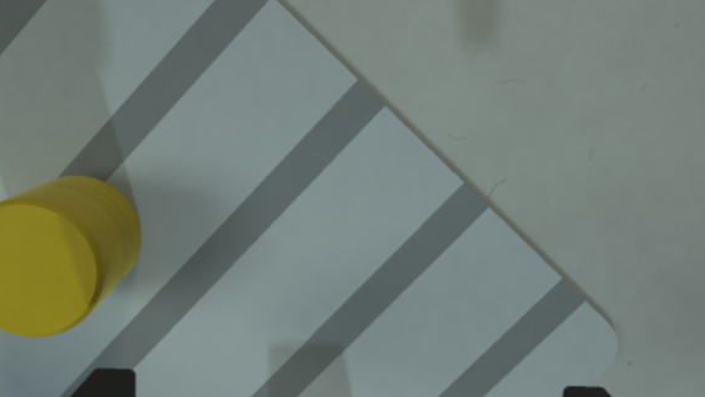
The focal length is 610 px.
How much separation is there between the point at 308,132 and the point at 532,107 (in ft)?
0.21

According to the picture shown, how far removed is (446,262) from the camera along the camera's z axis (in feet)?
0.59

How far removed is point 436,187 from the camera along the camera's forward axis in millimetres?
175

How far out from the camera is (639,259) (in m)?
0.18

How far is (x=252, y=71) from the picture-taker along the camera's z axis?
0.17 meters

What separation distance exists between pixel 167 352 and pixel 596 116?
0.470 feet

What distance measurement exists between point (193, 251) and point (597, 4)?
133mm

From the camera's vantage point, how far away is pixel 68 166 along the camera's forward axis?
0.17m

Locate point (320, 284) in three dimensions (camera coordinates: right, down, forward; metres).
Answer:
(-0.009, 0.025, 0.179)

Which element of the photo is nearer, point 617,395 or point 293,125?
point 293,125

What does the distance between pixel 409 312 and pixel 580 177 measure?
6.4cm

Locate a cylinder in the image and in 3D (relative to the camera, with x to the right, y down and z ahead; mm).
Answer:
(47,255), at (-70, 13, 139)

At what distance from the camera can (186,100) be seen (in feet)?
0.54

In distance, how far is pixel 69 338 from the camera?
17.8cm

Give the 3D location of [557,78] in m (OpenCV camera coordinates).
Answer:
(0.058, -0.034, 0.172)

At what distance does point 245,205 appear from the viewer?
0.17 meters

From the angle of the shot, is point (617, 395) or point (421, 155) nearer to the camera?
point (421, 155)
